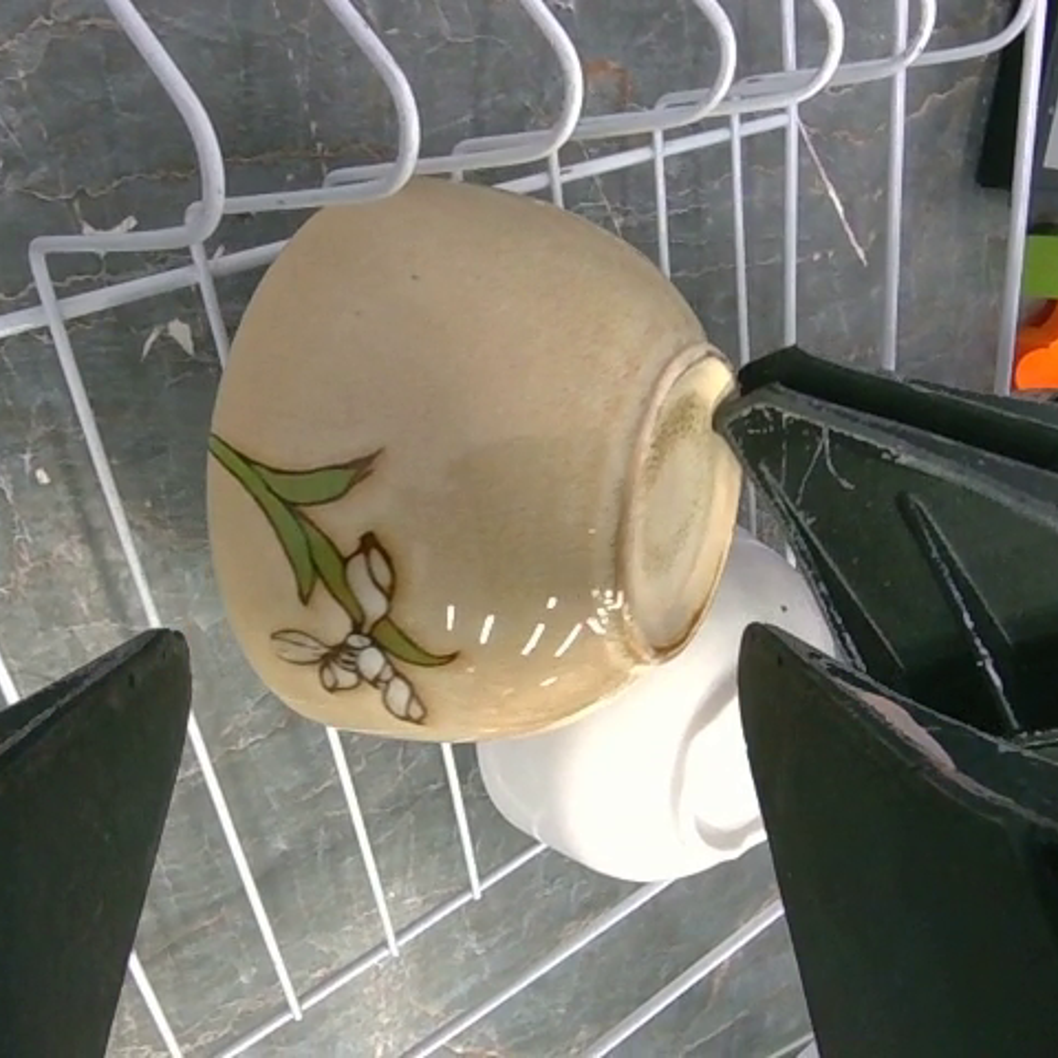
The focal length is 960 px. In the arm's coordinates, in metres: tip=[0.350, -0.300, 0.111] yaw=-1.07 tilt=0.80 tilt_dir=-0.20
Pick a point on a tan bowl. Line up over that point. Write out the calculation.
Tan bowl: at (479, 472)
Where the gripper would land: (429, 632)
Gap right in the image ≈ 0.009 m
Gap up in the image ≈ 0.026 m
Image right, in the arm's axes = (cos(yaw), sin(yaw)) = (cos(-1.07), sin(-1.07)) = (0.480, -0.877)
Image up, in the arm's axes = (-sin(yaw), cos(yaw)) = (0.877, 0.480)
Move = gap right · image right + gap up · image up = 0.009 · (0.480, -0.877) + 0.026 · (0.877, 0.480) = (0.027, 0.005) m
Target = tip + move = (0.350, -0.300) + (0.027, 0.005) = (0.377, -0.295) m
Length of the move = √(0.027² + 0.005²) = 0.027 m
Lined up before the move (within 0.02 m)? 0.027 ≥ 0.02, so no
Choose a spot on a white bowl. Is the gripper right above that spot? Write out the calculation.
White bowl: at (629, 787)
Where the gripper would land: (429, 632)
Gap right in the image ≈ 0.070 m
Gap up in the image ≈ -0.067 m
Image right, in the arm's axes = (cos(yaw), sin(yaw)) = (cos(-1.07), sin(-1.07)) = (0.480, -0.877)
Image up, in the arm's axes = (-sin(yaw), cos(yaw)) = (0.877, 0.480)
Move = gap right · image right + gap up · image up = 0.070 · (0.480, -0.877) + (-0.067) · (0.877, 0.480) = (-0.025, -0.094) m
Target = tip + move = (0.350, -0.300) + (-0.025, -0.094) = (0.325, -0.394) m
Length of the move = √((-0.025)² + (-0.094)²) = 0.097 m
Lined up (within 0.02 m)? 0.097 ≥ 0.02, so no
